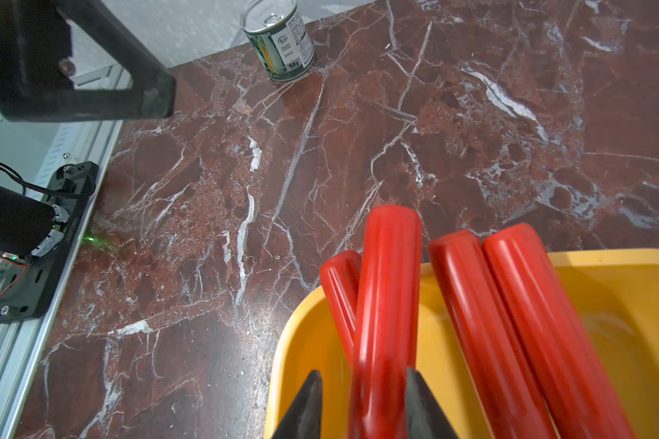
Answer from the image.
What planar move lines the claw up with the red handle at (589,416), no forward motion?
Answer: Right 8.8 cm, then down 1.7 cm
Left or right: where is the shallow yellow plastic storage box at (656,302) relative to the jaws?
Answer: Right
Determine if the end effector, advanced 10 cm along its pointing direction, would still be short of the shallow yellow plastic storage box.
Answer: No
